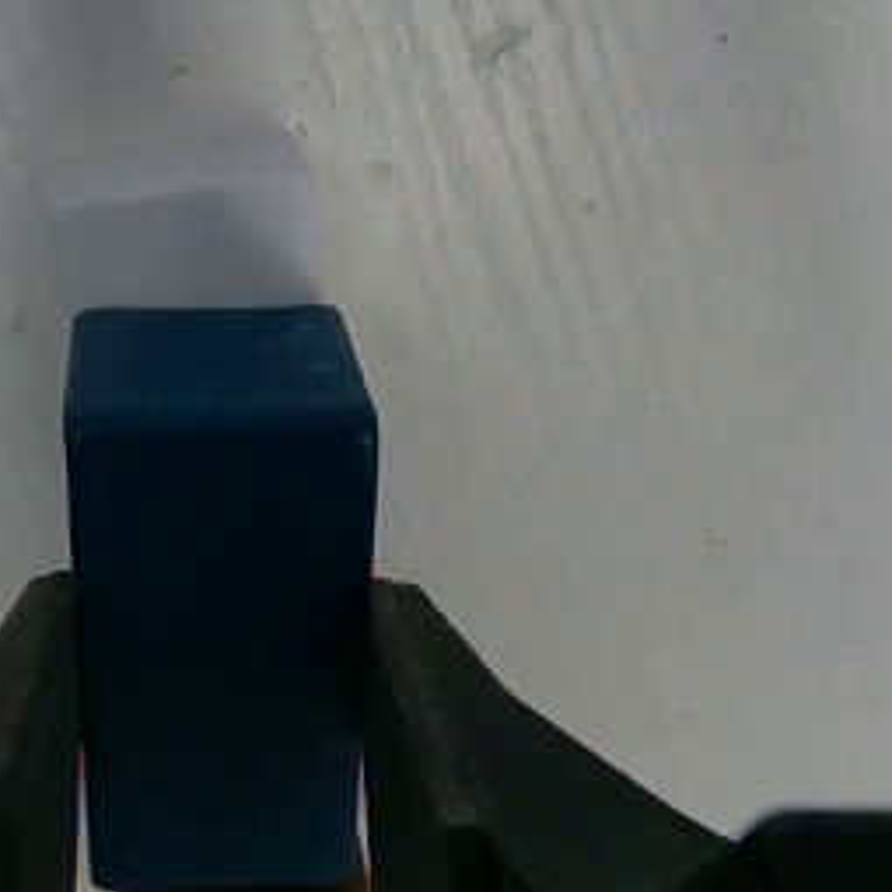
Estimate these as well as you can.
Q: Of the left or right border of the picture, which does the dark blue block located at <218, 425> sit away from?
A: right
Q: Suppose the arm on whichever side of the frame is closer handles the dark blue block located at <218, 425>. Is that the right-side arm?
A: no
